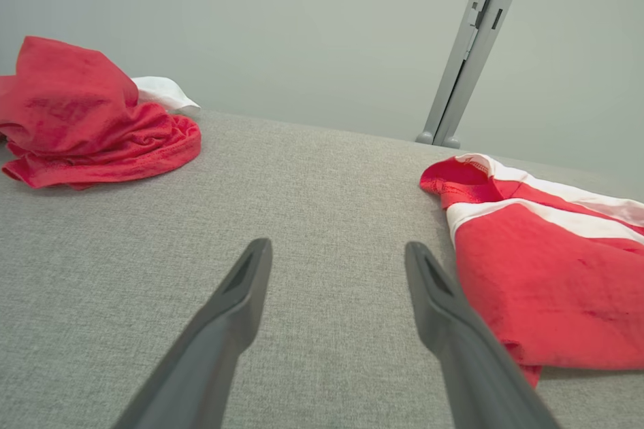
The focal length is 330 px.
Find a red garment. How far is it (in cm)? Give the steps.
Pixel: (90, 138)
Opposite edges: (36, 187), (98, 51)
Apparent span = √((98 − 36)² + (187 − 51)²) = 149 px
True span ≈ 11.3 cm
Distance = focal length × true span ÷ apparent span = 330 × 11.3 ÷ 149 = 25.0 cm
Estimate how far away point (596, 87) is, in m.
0.681
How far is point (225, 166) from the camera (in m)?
0.304
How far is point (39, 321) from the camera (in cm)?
17.5
